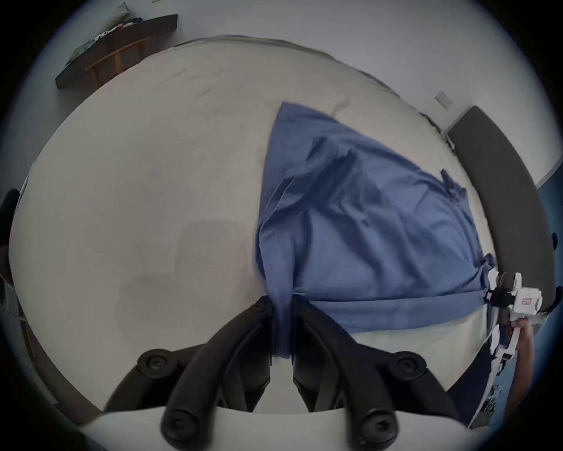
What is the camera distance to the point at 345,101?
296 millimetres

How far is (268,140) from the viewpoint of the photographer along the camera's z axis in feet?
0.588

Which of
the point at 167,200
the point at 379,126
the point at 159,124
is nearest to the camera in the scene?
the point at 167,200

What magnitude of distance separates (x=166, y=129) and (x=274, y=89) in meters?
0.200

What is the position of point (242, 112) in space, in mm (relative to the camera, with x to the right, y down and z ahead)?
(-54, -153, 187)

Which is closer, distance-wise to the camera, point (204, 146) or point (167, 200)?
point (167, 200)

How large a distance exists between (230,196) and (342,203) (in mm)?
116

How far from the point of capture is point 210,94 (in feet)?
0.638

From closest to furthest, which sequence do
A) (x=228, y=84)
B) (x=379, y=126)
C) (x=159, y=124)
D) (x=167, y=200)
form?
(x=167, y=200)
(x=159, y=124)
(x=228, y=84)
(x=379, y=126)

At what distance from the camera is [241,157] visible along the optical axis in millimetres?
162

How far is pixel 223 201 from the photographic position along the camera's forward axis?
0.142 meters

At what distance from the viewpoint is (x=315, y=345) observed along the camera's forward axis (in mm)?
63

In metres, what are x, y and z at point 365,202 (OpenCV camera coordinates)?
(0.097, -0.028, 0.177)

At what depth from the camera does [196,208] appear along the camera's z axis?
13.3 centimetres

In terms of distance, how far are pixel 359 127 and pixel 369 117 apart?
0.100 metres

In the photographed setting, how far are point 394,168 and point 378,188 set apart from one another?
0.075 metres

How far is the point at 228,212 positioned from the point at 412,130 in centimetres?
64.3

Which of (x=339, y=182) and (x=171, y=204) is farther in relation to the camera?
(x=339, y=182)

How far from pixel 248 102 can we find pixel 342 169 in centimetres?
16.8

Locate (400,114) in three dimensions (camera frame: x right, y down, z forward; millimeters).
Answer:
(456, -428, 435)

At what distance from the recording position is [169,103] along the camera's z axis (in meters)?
0.169

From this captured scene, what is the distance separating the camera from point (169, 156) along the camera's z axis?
5.50 inches
